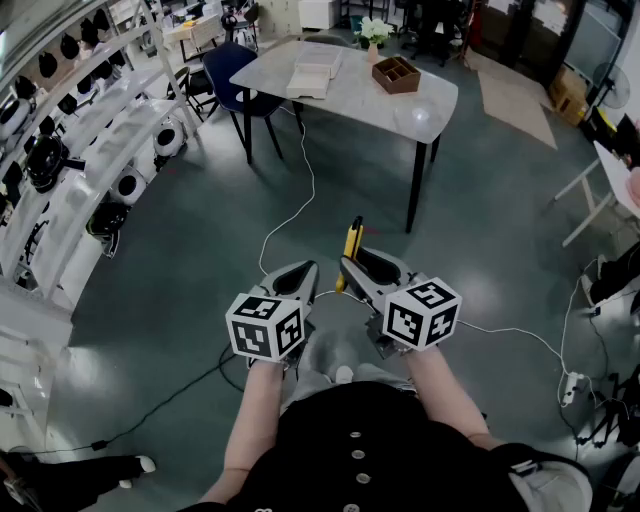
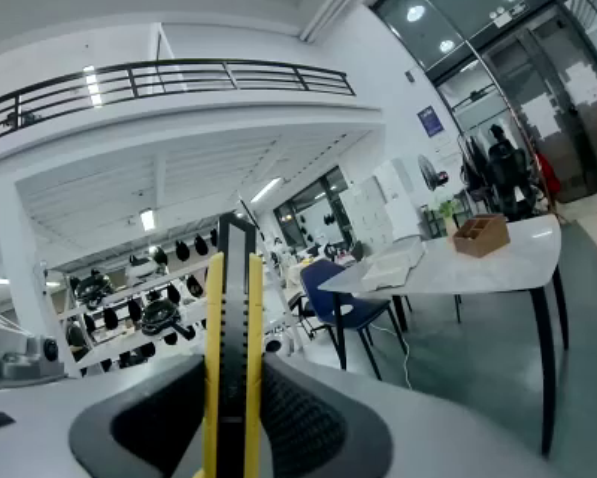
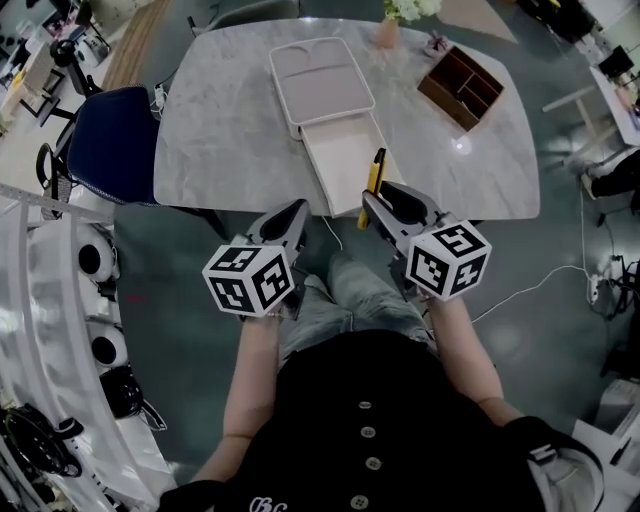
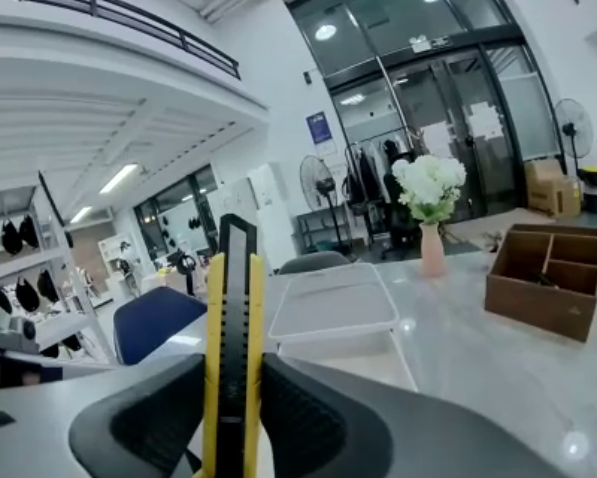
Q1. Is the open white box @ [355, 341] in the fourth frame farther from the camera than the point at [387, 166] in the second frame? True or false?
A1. false

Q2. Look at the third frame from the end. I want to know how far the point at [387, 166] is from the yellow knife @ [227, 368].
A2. ~4.51 metres

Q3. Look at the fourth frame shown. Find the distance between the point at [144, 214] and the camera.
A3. ~4.05 metres

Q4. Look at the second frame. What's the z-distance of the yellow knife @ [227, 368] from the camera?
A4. ~0.09 metres

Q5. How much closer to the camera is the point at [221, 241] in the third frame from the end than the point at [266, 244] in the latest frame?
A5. 3.43 metres

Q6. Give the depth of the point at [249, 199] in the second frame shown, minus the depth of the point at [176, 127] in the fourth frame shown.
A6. 2.24 metres

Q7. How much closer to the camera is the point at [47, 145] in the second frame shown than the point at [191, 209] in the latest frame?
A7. 3.30 metres

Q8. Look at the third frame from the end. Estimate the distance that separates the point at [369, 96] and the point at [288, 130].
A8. ~2.35 metres

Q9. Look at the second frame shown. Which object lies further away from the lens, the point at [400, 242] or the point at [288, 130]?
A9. the point at [288, 130]

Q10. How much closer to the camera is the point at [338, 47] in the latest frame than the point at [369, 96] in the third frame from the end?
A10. 0.89 metres

